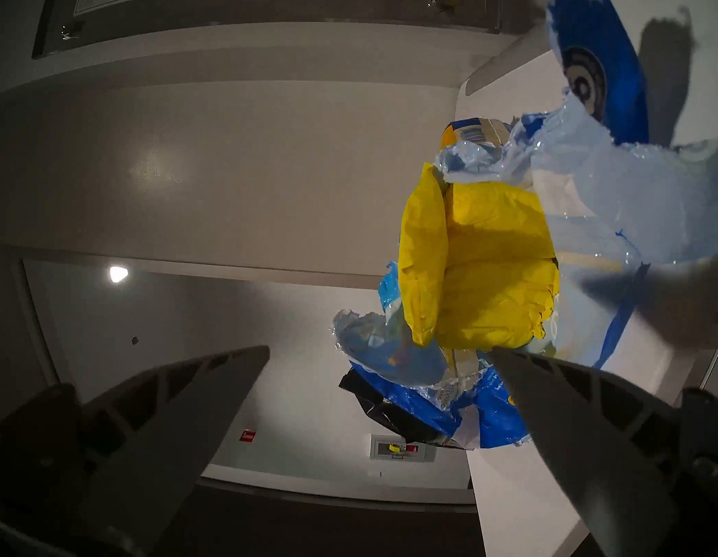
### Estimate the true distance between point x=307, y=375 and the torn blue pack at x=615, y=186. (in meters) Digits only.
3.085

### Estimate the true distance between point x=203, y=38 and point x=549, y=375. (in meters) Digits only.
0.551

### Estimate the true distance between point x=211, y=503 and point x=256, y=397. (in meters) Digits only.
2.094

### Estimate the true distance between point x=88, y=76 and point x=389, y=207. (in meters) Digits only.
0.673

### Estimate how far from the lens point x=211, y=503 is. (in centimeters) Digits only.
112.8

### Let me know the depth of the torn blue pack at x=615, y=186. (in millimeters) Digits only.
122

